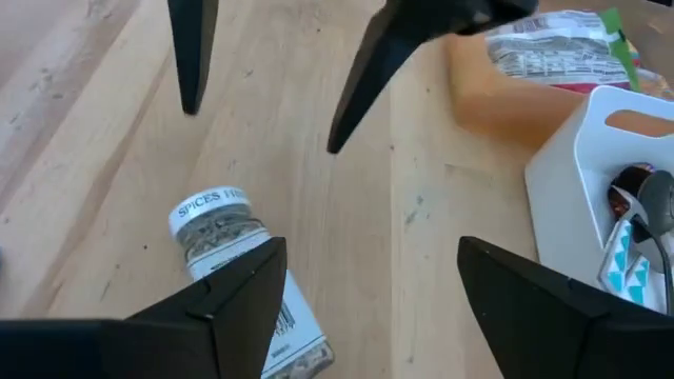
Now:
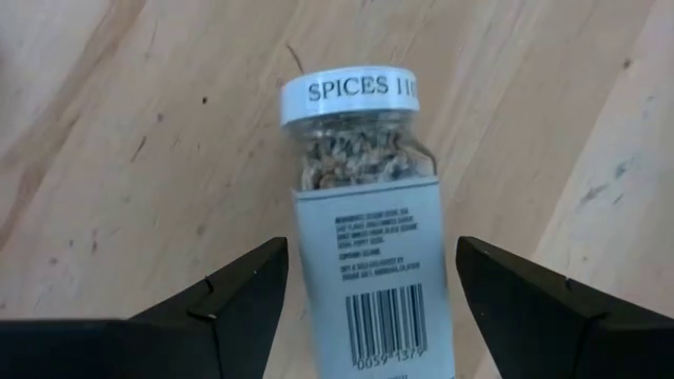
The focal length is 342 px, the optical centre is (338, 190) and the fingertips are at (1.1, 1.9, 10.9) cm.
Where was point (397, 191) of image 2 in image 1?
[238, 243]
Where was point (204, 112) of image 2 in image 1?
[146, 254]
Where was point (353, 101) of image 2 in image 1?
[202, 208]
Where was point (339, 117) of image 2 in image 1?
[197, 218]
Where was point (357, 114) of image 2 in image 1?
[206, 213]
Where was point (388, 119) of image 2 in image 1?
[226, 211]
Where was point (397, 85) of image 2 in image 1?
[225, 193]
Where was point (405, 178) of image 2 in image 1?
[241, 235]
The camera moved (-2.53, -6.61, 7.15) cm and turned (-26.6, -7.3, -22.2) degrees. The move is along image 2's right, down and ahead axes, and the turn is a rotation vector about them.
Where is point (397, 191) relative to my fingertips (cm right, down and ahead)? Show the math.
Same point in image 1: (238, 243)
Lens distortion: small
With the camera's turn undone = (238, 243) rotated by (26.6, 7.3, 22.2) degrees = (298, 49)
Shift in y = 49 − 191 = -142 px
Pixels from centre = 49 − 190 = -141 px
Depth = (focal length × move down − pixels from centre × move ahead) / shift = (342 × (-6.61) − (-141) × 7.15) / (-142) = (-2260.62 − (-1008.15)) / (-142) = -1252.47 / (-142) = 8.8 cm
Right of the camera = (x − centre x) × depth / focal length = (397 − 338) × 8.8 / 342 = 1.5 cm
Down from the camera = (y − centre y) × depth / focal length = (191 − 190) × 8.8 / 342 = 0.0 cm
Offset = (right, down, depth) − fingertips = (1.5, 0.0, 8.8) − (1.1, 1.9, 10.9) = (0.4, -1.9, -2.1) cm
Between the fingers? no
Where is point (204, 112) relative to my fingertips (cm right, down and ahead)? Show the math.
Same point in image 1: (146, 254)
Lens distortion: small
With the camera's turn undone = (146, 254) rotated by (26.6, 7.3, 22.2) degrees = (210, 25)
Shift in y = 25 − 112 = -87 px
Pixels from centre = 25 − 190 = -165 px
Depth = (focal length × move down − pixels from centre × move ahead) / shift = (342 × (-6.61) − (-165) × 7.15) / (-87) = (-2260.62 − (-1179.75)) / (-87) = -1080.87 / (-87) = 12.4 cm
Right of the camera = (x − centre x) × depth / focal length = (204 − 338) × 12.4 / 342 = -4.9 cm
Down from the camera = (y − centre y) × depth / focal length = (112 − 190) × 12.4 / 342 = -2.8 cm
Offset = (right, down, depth) − fingertips = (-4.9, -2.8, 12.4) − (1.1, 1.9, 10.9) = (-6.0, -4.7, 1.5) cm
Between the fingers? no
